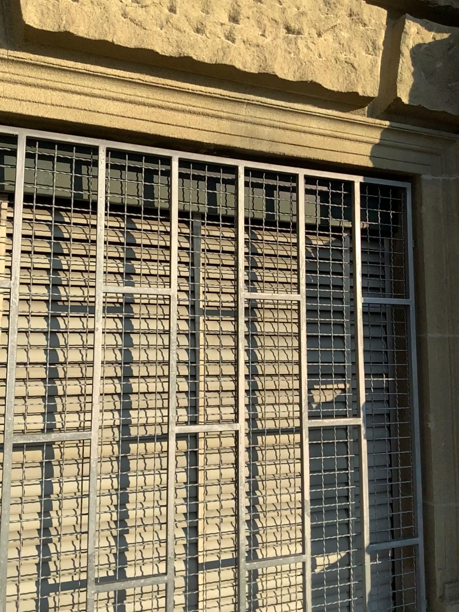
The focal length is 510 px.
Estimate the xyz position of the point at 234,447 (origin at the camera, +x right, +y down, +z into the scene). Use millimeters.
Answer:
(17, 435, 1495)

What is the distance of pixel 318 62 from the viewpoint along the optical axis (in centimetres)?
144

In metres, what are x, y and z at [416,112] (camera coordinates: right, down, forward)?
(0.59, -0.59, 1.60)

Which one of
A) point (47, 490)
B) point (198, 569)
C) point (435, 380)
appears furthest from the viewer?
point (435, 380)

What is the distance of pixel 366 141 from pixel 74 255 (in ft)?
3.07

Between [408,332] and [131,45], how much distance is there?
1.14m

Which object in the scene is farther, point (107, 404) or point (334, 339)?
point (334, 339)

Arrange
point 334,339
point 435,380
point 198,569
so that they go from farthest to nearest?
point 334,339, point 435,380, point 198,569

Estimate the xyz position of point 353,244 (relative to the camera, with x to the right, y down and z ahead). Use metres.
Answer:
(0.40, -0.18, 1.62)

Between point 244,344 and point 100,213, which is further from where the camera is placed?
point 244,344

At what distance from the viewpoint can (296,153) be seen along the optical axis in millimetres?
1485

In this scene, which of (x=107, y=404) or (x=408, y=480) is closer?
(x=107, y=404)

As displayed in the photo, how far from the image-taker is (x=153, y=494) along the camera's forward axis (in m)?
1.38

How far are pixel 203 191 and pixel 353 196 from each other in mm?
481

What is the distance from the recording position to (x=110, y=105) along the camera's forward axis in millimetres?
1291

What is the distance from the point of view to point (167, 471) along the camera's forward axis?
1.41m

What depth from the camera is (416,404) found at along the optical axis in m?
1.55

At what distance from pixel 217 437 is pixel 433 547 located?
2.37 feet

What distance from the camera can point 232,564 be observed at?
1.45m

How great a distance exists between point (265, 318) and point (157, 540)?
69 centimetres

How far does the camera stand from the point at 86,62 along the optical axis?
126 centimetres

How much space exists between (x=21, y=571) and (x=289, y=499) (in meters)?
0.73

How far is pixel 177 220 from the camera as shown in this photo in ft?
4.82
